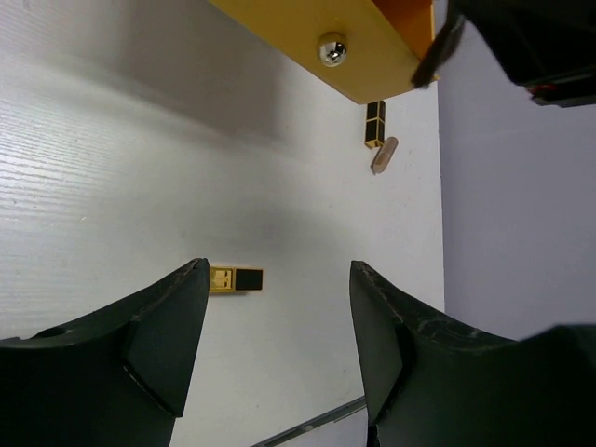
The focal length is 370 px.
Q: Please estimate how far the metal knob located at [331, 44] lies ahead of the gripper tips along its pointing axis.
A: I'd say 7 inches.
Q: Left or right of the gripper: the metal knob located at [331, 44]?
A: Easy: right.
